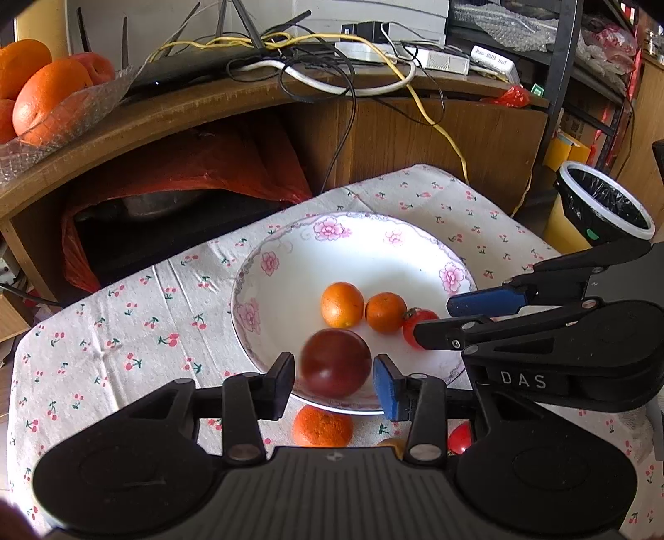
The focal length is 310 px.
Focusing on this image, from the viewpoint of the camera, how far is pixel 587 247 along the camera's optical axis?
434 millimetres

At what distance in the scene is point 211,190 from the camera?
0.37m

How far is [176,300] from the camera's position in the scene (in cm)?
23.5

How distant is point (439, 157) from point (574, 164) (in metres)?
0.41

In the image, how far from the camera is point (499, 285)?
0.26 metres

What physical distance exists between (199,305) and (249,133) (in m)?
0.31

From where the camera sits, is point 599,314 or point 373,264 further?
point 373,264

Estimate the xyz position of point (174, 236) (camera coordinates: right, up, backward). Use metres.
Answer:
(-0.199, 0.064, -0.347)

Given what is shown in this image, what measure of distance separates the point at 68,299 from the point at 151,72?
0.29 metres

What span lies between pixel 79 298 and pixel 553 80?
0.86m

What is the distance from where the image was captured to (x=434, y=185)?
0.36 metres

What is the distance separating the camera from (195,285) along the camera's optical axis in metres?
0.24

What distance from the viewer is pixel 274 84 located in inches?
9.41

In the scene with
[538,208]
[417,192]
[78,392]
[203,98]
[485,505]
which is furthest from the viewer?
[538,208]

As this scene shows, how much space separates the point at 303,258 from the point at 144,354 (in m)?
0.15

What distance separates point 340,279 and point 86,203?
30.4cm

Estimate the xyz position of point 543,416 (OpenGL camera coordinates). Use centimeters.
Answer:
(5.6, -3.4, -6.3)

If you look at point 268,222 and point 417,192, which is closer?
point 268,222

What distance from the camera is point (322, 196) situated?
0.33 metres

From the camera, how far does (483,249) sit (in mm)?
295

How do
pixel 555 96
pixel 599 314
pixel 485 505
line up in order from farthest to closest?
1. pixel 555 96
2. pixel 599 314
3. pixel 485 505

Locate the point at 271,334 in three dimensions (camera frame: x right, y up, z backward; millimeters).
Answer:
(-43, -32, -209)

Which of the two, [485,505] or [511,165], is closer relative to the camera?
[485,505]
